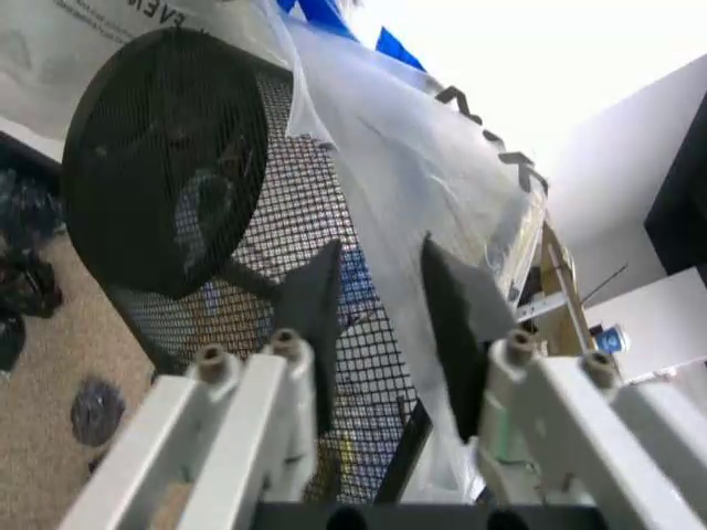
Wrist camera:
- depth from camera for the spot at (62, 48)
A rough figure will do. Reply in plain English.
- The distance from the camera to the spot at (62, 48) is 0.24 m.
- Are the camera and the spot at (48, 87) separated by more than 0.45 m?
- No.
- The spot at (103, 367) — depth? A rough figure will do. Reply in plain English.
- The spot at (103, 367) lies at roughly 0.46 m from the camera.
- What depth would a depth sensor at the camera report for the spot at (105, 360)? A rough figure will do. Reply in plain English.
- Measured from the camera, the spot at (105, 360) is 0.46 m away.
- How far away from the viewer does the spot at (598, 56) sit? A rough figure will do. Reply in plain English.
- From the lens, the spot at (598, 56) is about 0.49 m away.
